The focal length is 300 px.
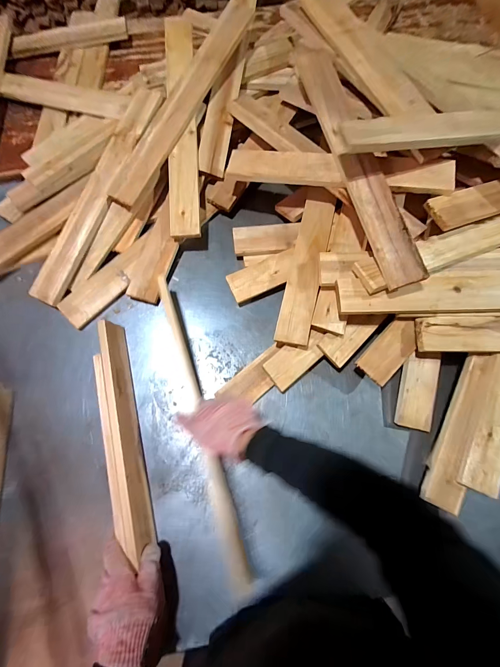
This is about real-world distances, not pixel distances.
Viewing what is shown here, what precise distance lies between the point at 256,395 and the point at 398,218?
1.261ft

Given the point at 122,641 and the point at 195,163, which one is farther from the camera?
the point at 195,163

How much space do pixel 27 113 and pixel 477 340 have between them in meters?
1.105

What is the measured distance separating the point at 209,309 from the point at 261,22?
2.893 feet

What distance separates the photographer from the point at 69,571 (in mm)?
489

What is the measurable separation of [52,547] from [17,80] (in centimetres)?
99.1

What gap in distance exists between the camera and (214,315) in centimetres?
60.2

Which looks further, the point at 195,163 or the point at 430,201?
the point at 195,163

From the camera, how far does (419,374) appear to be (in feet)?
1.744

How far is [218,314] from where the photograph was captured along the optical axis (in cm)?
60.4

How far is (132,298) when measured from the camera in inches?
23.63

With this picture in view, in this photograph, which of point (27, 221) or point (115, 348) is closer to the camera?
point (115, 348)

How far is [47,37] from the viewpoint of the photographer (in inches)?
29.75

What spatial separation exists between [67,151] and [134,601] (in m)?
0.818

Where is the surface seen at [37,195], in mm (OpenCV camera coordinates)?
(-443, -287, 616)

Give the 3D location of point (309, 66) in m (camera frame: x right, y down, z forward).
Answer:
(0.113, -0.507, 0.561)

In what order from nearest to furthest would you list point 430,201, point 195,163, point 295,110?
point 430,201 < point 195,163 < point 295,110

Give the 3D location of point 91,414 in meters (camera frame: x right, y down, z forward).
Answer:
(-0.295, 0.150, 0.548)

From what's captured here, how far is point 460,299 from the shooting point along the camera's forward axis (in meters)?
0.492

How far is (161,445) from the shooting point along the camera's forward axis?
0.526 meters

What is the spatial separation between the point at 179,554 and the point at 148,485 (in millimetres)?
116

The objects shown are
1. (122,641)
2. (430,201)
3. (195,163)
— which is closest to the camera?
(122,641)

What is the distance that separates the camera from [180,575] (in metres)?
0.469
